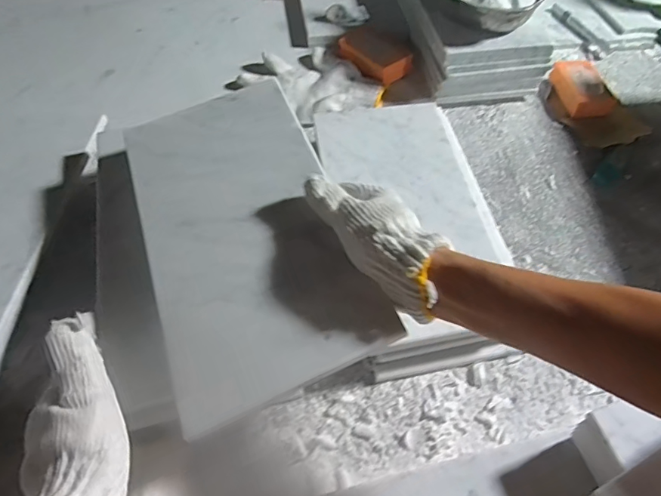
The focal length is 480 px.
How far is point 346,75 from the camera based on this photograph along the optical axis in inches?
25.75

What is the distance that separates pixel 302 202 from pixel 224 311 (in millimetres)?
98

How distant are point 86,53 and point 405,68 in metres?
0.438

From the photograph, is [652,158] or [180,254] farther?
[652,158]

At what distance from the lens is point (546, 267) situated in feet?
1.596

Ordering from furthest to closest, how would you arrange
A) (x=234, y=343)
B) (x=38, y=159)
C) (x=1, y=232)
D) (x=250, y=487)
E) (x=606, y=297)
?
1. (x=38, y=159)
2. (x=1, y=232)
3. (x=250, y=487)
4. (x=234, y=343)
5. (x=606, y=297)

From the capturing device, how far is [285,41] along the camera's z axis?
0.737 m

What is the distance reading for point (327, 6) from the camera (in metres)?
0.737

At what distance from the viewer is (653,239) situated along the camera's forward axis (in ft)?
1.617

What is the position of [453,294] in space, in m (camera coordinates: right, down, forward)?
(0.080, 0.029, 0.295)

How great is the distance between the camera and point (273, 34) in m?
0.748

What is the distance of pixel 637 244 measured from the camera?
492mm

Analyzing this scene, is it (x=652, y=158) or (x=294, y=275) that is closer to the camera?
(x=294, y=275)

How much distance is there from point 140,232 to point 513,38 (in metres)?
0.494

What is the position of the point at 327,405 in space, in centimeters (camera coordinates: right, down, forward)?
(0.1, 13.7, 42.4)

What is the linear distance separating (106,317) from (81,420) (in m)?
0.106

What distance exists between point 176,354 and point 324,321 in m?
0.101

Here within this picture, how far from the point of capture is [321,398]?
428mm

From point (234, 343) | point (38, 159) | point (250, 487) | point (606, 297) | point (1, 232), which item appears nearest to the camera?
point (606, 297)

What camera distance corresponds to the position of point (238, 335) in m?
0.342

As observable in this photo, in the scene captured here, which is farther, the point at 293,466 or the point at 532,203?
the point at 532,203

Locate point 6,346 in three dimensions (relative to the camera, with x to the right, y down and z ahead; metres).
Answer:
(-0.269, 0.084, 0.460)

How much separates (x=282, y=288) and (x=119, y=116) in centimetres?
39.0
